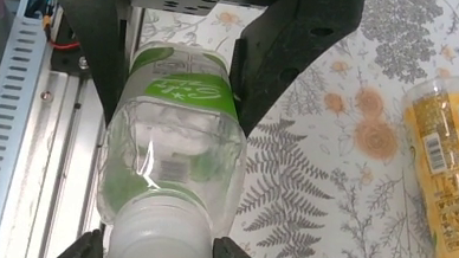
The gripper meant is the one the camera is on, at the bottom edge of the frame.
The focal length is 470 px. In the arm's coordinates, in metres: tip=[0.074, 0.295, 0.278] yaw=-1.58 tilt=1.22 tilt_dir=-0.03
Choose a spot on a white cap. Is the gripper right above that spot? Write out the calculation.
White cap: at (161, 240)
Spot straight below the gripper: (156, 246)
Gap right in the picture ~ 0.000 m
Gap up in the picture ~ -0.002 m
Picture right, in the arm's axes = (cos(yaw), sin(yaw)) = (cos(-1.58), sin(-1.58)) = (-0.009, -1.000)
Picture up, in the arm's axes = (-sin(yaw), cos(yaw)) = (1.000, -0.009)
Move = gap right * picture right + gap up * picture up = 0.000 * (-0.009, -1.000) + (-0.002) * (1.000, -0.009) = (-0.002, 0.000) m
Target = tip + move = (0.074, 0.295) + (-0.002, 0.000) = (0.072, 0.295) m
Distance to move = sqrt((-0.002)**2 + 0.000**2) = 0.002 m
Lined up (within 0.02 m)? 0.002 < 0.02, so yes
